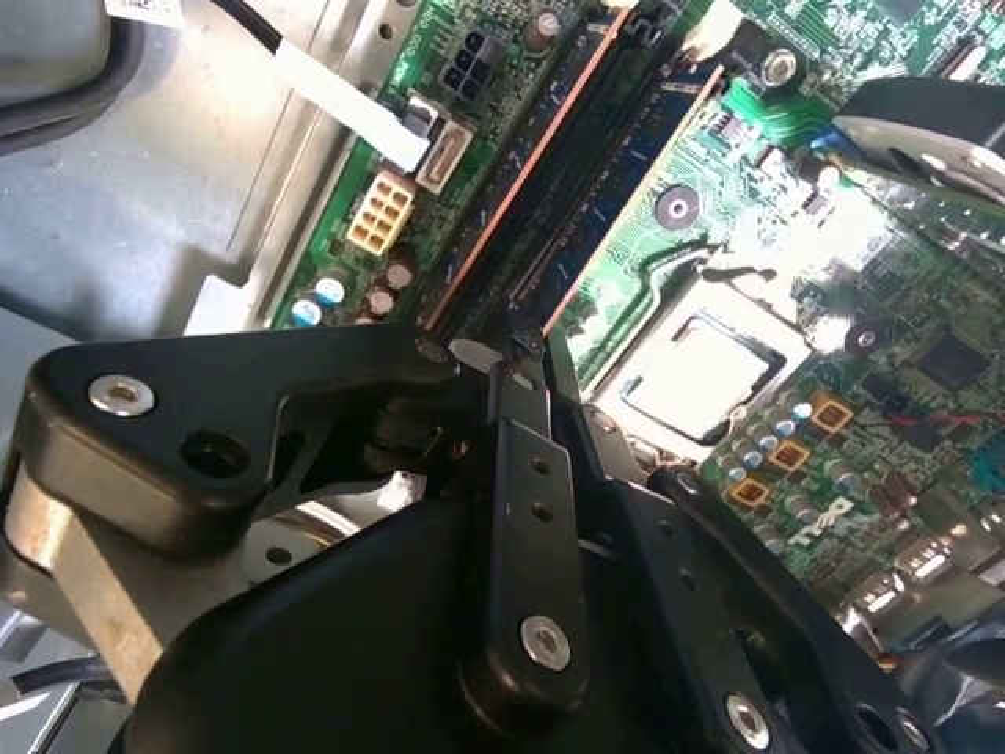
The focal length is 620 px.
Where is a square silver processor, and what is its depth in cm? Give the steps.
Position in the image: (713, 354)
Opposite edges: (635, 436), (760, 305)
Span in pixels = √((760 - 635)² + (436 - 305)²) = 181 px
Real span ≈ 5.5 cm
Distance = focal length × real span / span in pixels = 620 × 5.5 / 181 = 18.8 cm
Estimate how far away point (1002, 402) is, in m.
0.20
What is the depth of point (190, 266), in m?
0.19
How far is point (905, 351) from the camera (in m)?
0.19
